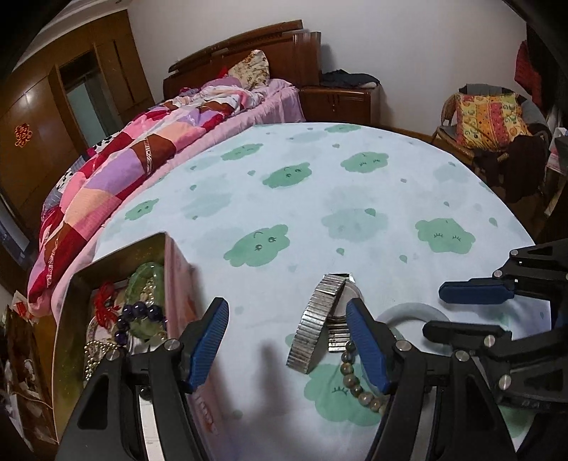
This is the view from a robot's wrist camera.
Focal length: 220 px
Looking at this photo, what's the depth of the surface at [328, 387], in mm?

118 mm.

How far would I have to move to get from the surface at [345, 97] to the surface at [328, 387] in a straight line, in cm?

156.1 cm.

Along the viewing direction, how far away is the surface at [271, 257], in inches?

7.7 in.

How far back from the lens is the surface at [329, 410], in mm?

107 mm.

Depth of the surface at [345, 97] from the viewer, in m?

1.184 m.

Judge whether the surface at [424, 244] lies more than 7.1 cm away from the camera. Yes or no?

Yes.

